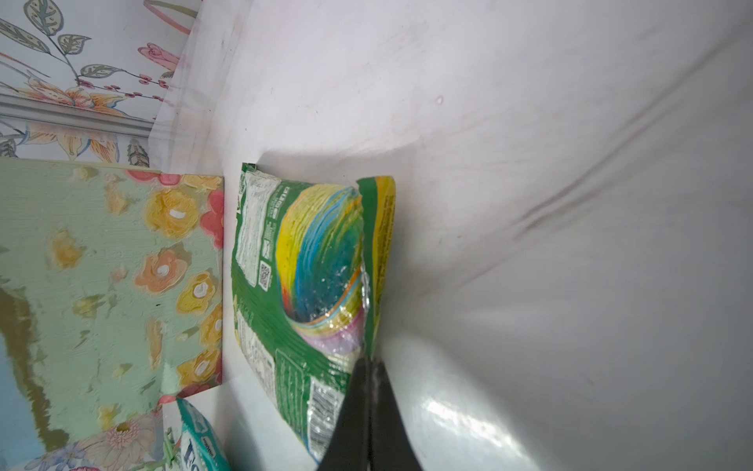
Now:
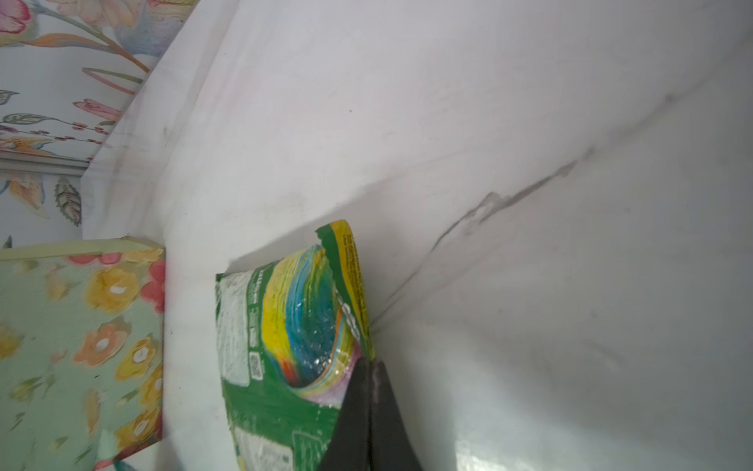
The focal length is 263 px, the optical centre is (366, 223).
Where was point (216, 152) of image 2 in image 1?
[283, 33]
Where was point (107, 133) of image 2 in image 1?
[168, 87]
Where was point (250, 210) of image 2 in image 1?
[329, 87]
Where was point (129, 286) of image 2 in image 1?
[188, 212]
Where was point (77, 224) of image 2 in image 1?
hidden
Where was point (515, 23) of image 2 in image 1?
out of view
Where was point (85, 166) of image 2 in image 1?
[151, 127]
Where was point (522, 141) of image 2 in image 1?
out of view
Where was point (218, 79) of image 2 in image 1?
out of view
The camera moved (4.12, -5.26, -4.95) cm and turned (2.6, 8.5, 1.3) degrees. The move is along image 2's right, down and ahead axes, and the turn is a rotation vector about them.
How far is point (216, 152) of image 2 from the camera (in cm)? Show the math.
In image 1: (283, 33)
Lens distortion: small, but non-square pixels can throw off triangulation
Depth by eye ≈ 21.8 cm
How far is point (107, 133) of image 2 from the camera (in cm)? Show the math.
In image 1: (168, 87)
Lens distortion: small, but non-square pixels can throw off triangulation
Depth by eye ≈ 51.8 cm
